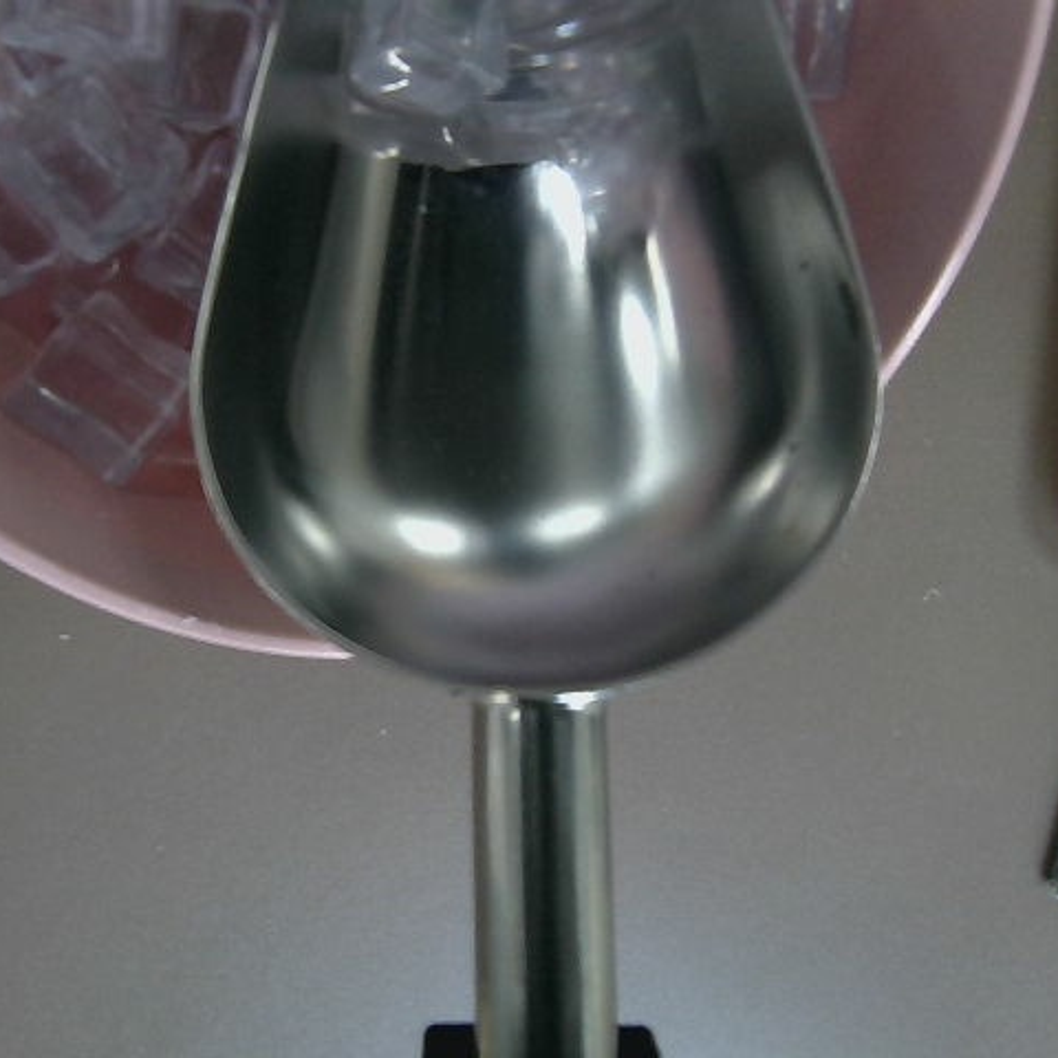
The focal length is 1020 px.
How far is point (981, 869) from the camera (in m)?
0.344
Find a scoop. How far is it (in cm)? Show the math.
Location: (538, 417)
Opposite edges: (228, 529), (834, 529)
Size in pixels = 834 - 228 = 606 px
True size ≈ 7.9 cm
Distance from the camera = focal length · true size / size in pixels = 1020 · 7.9 / 606 = 13.3 cm
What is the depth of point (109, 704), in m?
0.252
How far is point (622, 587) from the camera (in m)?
0.127
